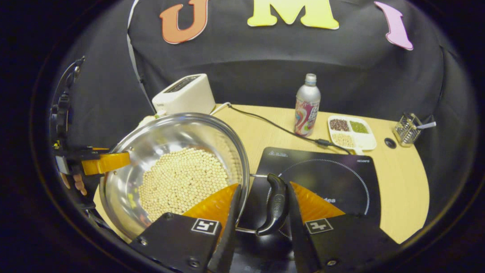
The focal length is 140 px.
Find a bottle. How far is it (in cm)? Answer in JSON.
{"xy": [307, 105], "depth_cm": 35.9}
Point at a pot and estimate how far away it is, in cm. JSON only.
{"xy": [175, 139], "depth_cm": 24.2}
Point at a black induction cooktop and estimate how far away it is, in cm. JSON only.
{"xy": [336, 179], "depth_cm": 24.8}
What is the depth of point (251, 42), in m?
0.463
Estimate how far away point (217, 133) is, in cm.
21.8
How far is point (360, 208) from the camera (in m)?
0.183
